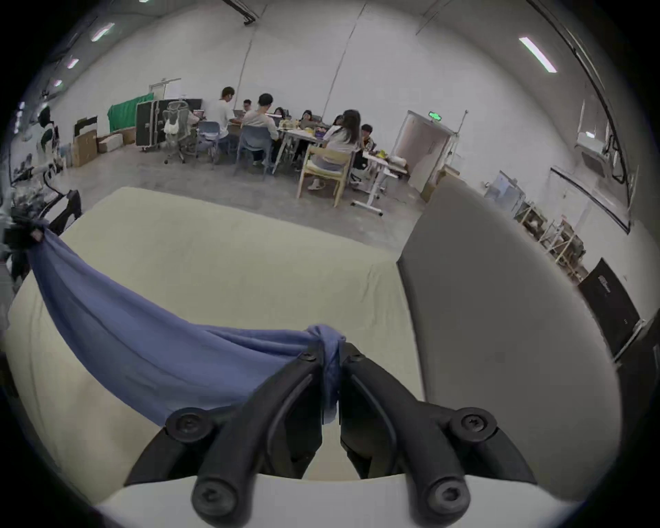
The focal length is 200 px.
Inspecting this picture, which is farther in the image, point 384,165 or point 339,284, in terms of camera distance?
point 384,165

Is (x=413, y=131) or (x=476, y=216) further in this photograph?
(x=413, y=131)

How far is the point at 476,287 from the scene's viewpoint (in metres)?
0.421

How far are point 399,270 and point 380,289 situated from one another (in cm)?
21.7

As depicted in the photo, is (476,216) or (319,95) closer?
(476,216)

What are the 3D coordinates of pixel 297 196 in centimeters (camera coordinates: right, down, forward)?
(-41.9, -88.2, 240.4)

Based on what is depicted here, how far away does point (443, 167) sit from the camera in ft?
14.691

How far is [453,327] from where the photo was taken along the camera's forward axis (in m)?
0.466

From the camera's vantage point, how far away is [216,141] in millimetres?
2275

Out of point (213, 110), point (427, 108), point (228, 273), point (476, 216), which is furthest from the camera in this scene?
point (427, 108)

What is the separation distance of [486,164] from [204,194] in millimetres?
7086

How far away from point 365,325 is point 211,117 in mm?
3335

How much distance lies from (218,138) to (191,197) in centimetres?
121.5

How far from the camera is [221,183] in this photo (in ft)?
7.269

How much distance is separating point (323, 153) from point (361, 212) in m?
0.980

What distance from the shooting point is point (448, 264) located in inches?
22.40

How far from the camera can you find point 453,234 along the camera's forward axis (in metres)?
0.575

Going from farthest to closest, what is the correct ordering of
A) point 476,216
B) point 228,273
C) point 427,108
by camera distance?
point 427,108 > point 228,273 > point 476,216

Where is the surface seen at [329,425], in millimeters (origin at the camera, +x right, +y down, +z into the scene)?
(0, 387, 366)

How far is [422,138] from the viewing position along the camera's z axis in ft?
14.569

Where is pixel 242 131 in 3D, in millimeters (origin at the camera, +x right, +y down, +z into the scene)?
(-1179, -1808, 2090)

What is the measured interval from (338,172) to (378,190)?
71.18 inches

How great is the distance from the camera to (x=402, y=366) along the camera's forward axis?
537mm
